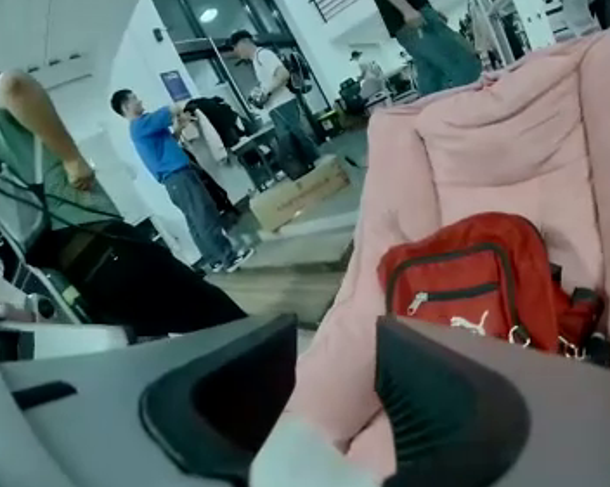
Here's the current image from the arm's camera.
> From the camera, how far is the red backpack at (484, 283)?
0.363m
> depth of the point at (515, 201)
0.427m
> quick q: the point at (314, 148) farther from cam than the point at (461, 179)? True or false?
true
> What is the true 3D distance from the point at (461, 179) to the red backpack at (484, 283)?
0.256m
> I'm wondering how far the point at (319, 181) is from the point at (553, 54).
1.790m
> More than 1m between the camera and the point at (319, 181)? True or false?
true
